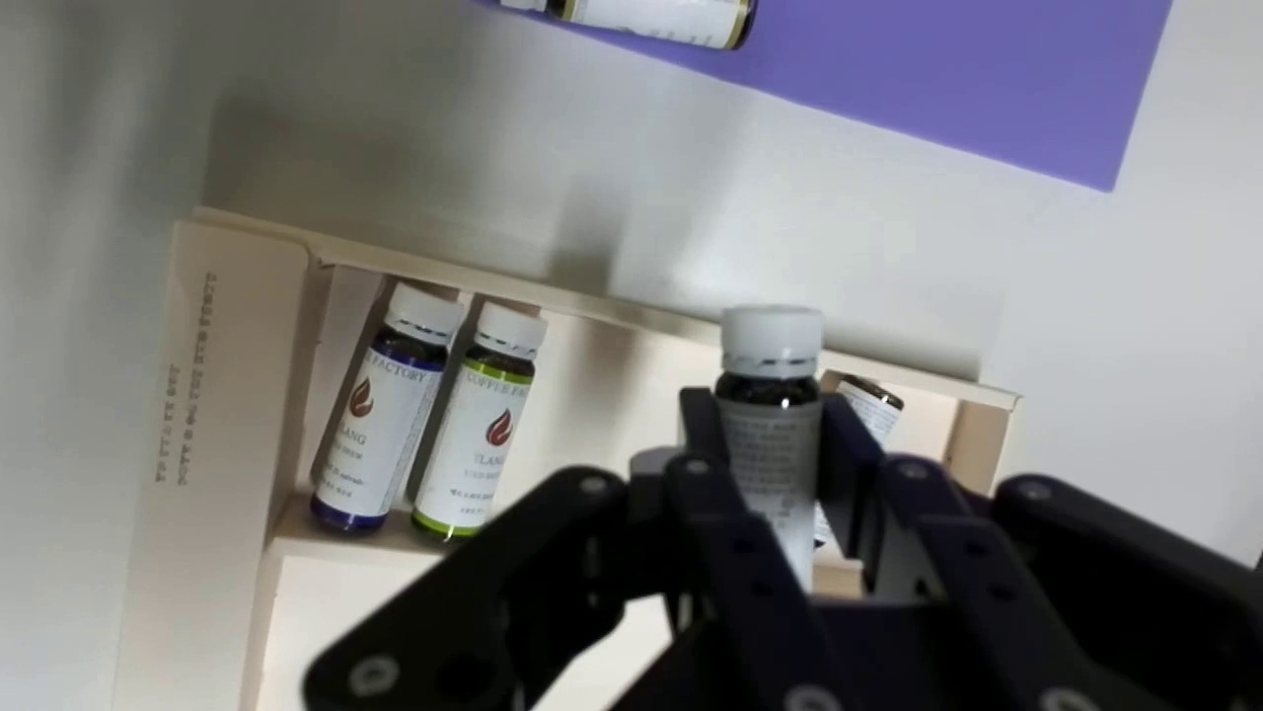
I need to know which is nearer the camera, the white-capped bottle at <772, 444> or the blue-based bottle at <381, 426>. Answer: the white-capped bottle
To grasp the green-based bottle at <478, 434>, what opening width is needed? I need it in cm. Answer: 2.2cm
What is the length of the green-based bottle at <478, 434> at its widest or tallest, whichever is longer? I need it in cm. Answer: 7.5cm
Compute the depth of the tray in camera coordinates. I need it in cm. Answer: 20.3cm
